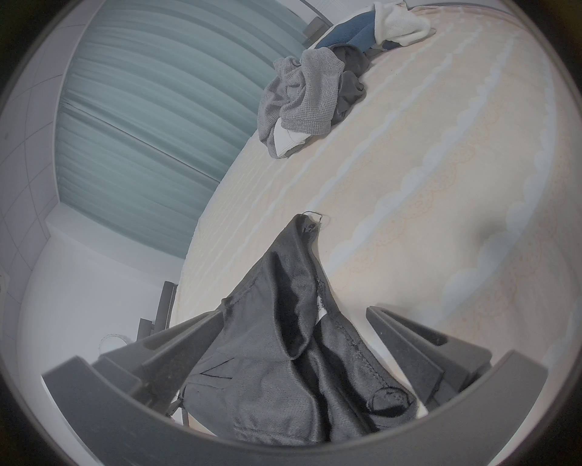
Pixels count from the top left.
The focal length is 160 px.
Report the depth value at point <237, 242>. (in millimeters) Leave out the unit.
322
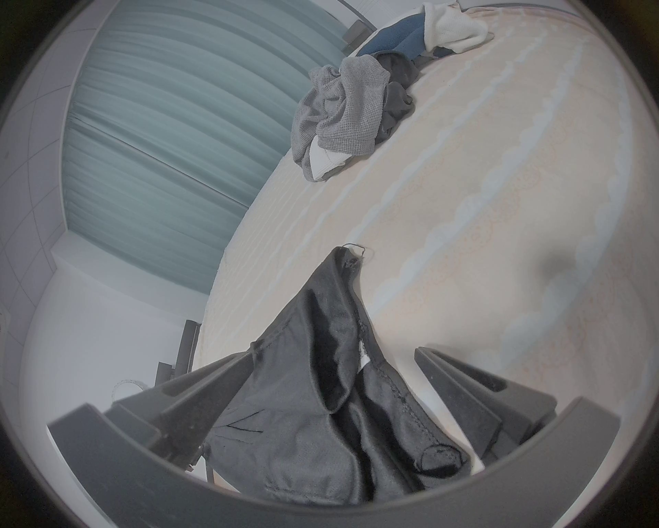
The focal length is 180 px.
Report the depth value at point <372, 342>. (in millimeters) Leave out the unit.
117
